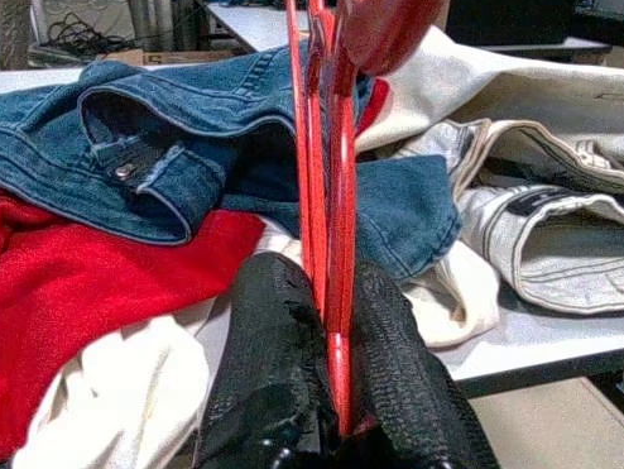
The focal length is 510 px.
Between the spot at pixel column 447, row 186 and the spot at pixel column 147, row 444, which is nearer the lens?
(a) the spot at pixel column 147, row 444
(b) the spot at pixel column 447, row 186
(a) the spot at pixel column 147, row 444
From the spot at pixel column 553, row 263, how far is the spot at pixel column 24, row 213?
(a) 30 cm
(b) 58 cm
(a) 30 cm
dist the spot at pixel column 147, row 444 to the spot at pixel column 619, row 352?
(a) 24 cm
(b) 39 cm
(a) 24 cm
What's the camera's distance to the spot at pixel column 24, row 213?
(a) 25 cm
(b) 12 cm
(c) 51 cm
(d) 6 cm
(a) 25 cm
